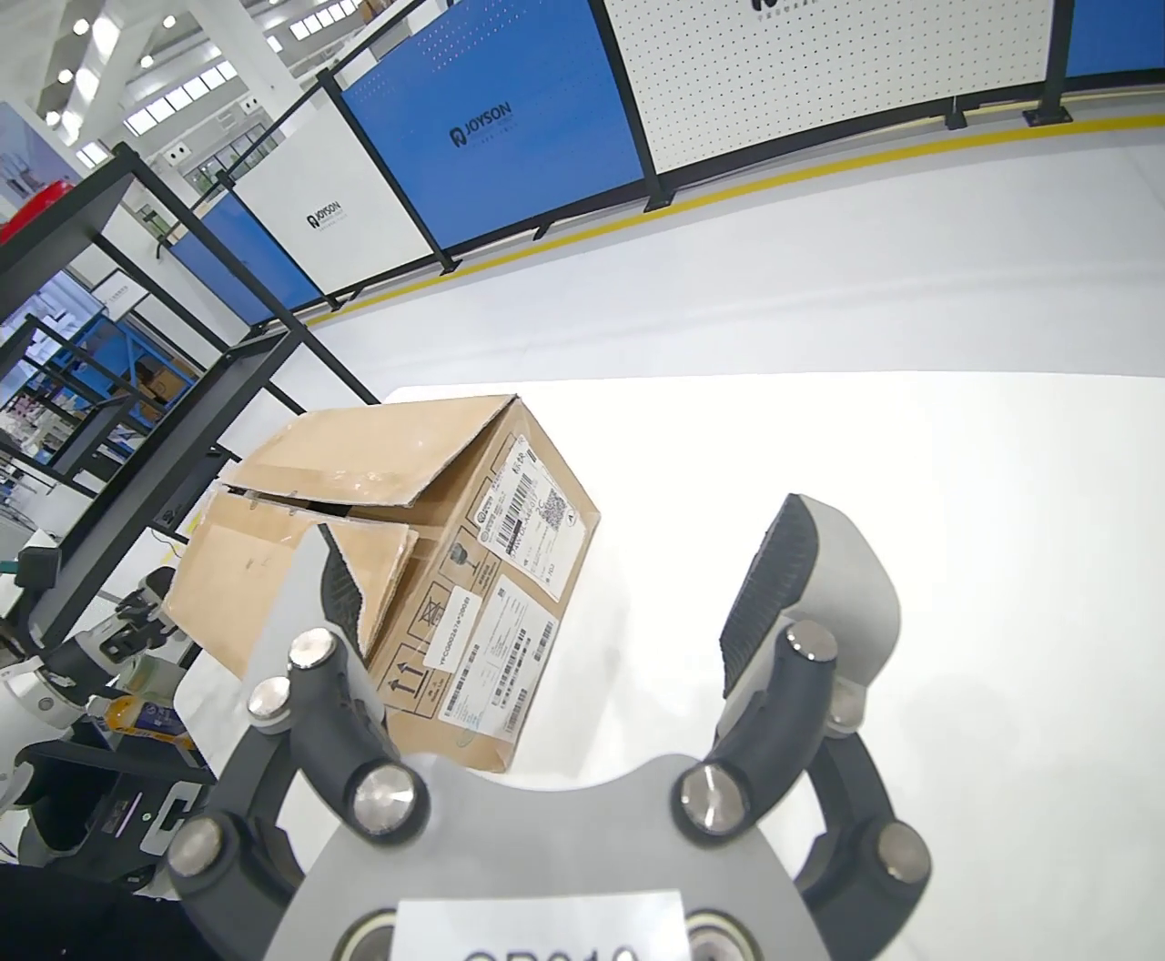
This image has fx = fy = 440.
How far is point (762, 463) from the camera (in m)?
0.382
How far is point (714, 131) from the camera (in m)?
1.805
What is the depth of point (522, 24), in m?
1.648
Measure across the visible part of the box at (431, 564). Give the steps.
True size ≈ 32.9 cm
Opposite edges: (227, 489), (563, 613)
Apparent size = √((563 - 227)² + (613 - 489)²) = 358 px
